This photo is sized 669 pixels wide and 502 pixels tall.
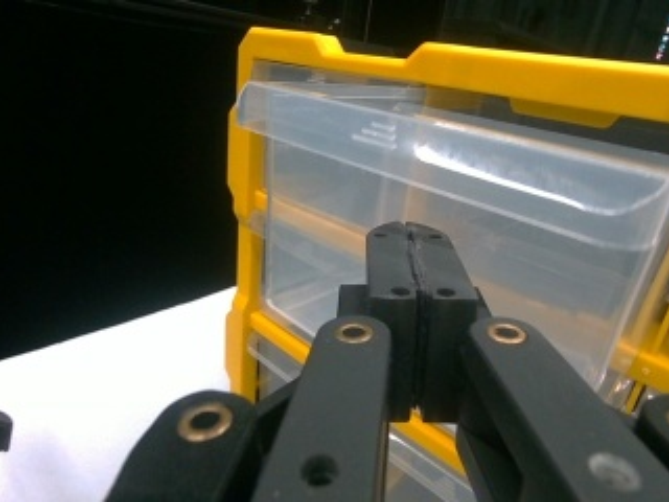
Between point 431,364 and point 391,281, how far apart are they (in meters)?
0.017

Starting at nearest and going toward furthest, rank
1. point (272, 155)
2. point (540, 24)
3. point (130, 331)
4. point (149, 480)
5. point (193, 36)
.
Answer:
point (149, 480), point (272, 155), point (130, 331), point (193, 36), point (540, 24)

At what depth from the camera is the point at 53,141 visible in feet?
2.761

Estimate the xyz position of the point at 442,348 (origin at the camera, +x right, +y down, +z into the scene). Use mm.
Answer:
(20, 18, 83)

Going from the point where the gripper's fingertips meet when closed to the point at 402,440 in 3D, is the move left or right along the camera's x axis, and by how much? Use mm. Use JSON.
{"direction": "right", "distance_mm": 23}

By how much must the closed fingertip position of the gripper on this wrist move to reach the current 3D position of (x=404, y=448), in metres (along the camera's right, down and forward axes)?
(0.024, 0.107, 0.147)

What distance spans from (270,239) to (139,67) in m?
0.775

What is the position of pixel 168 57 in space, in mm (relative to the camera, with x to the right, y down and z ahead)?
(-334, -391, 940)

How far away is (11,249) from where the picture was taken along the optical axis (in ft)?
2.772

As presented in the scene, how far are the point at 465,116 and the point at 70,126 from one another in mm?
857

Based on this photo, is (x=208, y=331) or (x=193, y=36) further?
(x=193, y=36)

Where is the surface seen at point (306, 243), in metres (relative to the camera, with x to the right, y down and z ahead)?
(-0.016, -0.004, 0.274)

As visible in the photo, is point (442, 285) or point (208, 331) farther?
point (208, 331)

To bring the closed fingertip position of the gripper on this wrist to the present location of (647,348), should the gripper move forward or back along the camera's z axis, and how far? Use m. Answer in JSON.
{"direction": "forward", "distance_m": 0.056}

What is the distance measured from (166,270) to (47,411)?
69.9 cm

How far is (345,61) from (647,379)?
196 millimetres

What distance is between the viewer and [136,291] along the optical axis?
104.0 centimetres

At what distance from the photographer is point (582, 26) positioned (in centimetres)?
190.4

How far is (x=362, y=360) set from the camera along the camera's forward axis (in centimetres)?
6.8

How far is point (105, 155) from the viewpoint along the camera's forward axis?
0.911 metres

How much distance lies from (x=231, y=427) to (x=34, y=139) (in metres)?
0.939

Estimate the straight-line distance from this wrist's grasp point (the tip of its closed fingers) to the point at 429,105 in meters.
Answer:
0.128

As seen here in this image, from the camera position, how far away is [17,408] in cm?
40.1

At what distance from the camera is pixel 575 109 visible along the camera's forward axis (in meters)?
0.168

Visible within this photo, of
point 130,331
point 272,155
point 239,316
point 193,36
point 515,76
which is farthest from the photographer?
point 193,36

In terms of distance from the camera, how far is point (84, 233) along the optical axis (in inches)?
36.41

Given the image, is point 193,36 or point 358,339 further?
point 193,36
